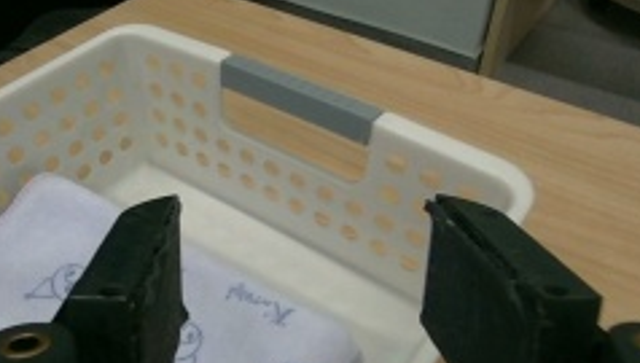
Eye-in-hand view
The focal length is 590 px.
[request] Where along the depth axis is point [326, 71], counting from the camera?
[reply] 41.0 cm from the camera.
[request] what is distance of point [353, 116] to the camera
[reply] About 23.4 cm.
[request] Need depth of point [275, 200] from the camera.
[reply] It's roughly 28.4 cm from the lens.
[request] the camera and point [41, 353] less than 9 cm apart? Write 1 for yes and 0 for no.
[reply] 1
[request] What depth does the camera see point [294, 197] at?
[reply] It's roughly 27.6 cm from the lens.
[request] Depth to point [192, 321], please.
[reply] About 21.4 cm from the camera.
